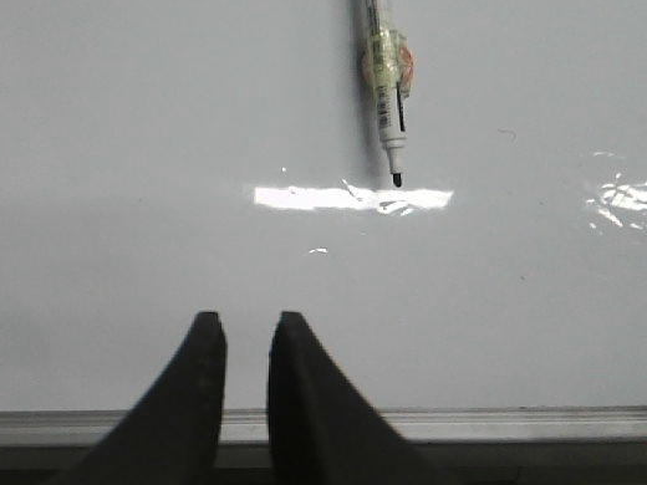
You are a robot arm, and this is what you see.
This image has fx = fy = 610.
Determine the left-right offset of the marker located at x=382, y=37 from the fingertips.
Should be 77 mm right.
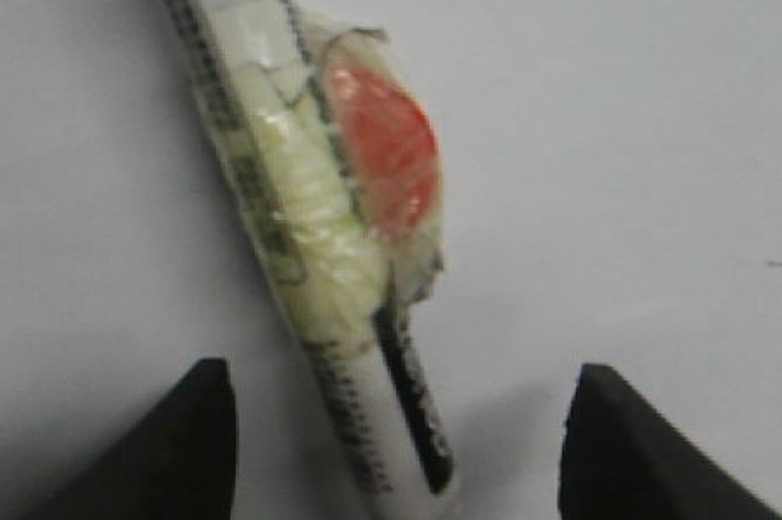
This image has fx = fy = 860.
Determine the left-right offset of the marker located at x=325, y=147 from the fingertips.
Should be 9 mm left.
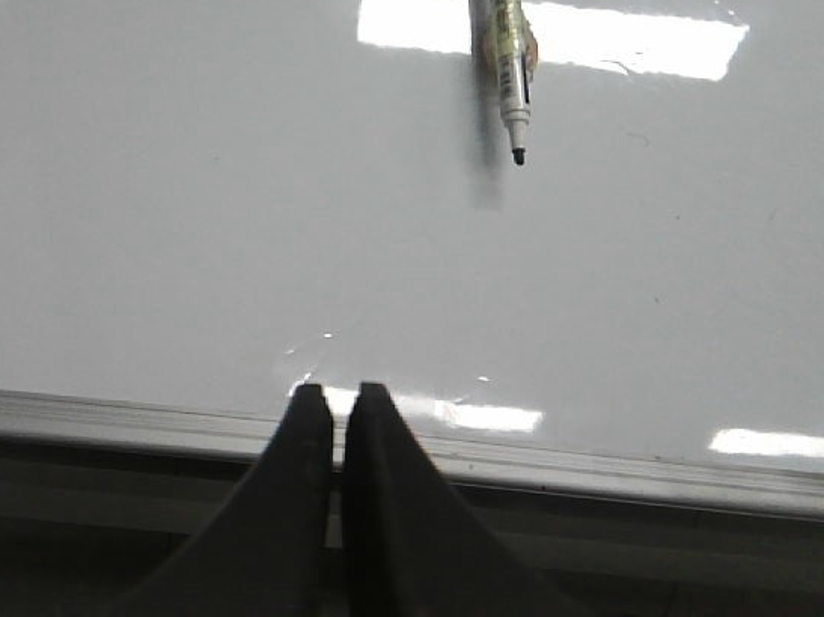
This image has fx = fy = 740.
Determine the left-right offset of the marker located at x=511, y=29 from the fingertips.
Should be 89 mm right.
